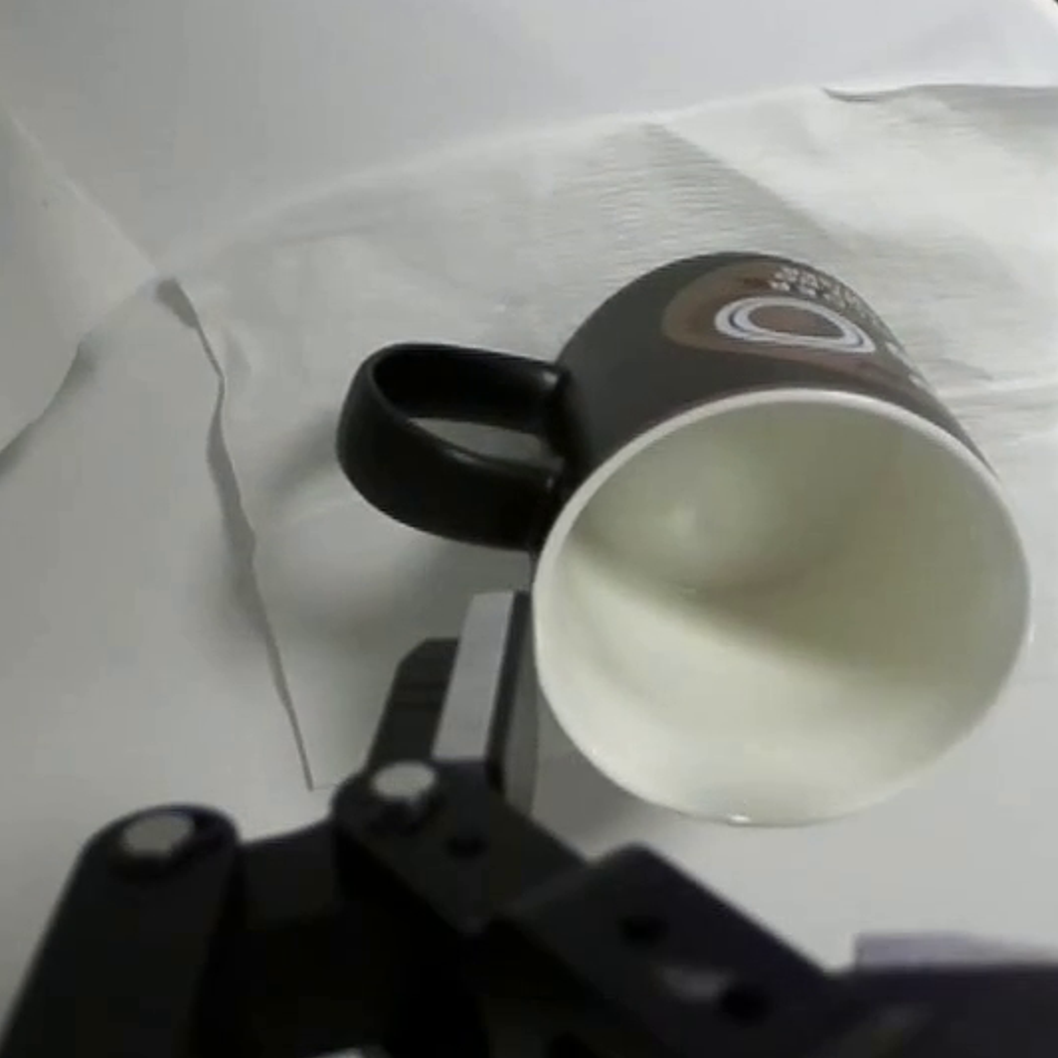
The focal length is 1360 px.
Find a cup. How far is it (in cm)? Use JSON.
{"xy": [758, 518], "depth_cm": 32.6}
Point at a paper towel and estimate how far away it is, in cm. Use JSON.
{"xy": [891, 185], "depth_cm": 29.7}
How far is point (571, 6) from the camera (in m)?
0.280
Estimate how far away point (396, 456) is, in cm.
23.8
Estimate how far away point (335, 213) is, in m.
0.293
